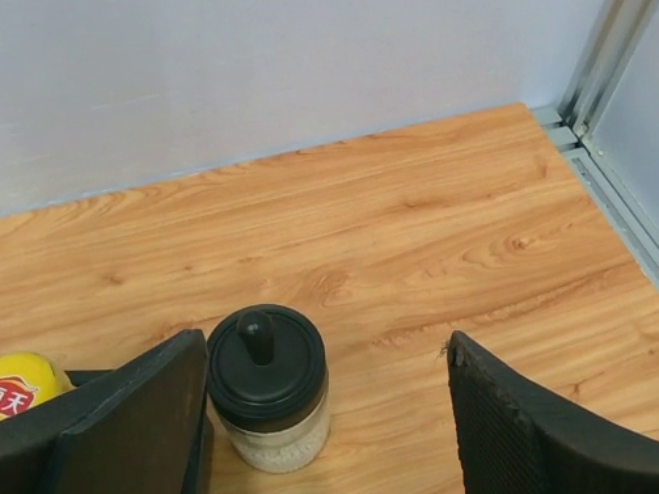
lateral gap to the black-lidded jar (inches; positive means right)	-1.2
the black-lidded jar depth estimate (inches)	10.8
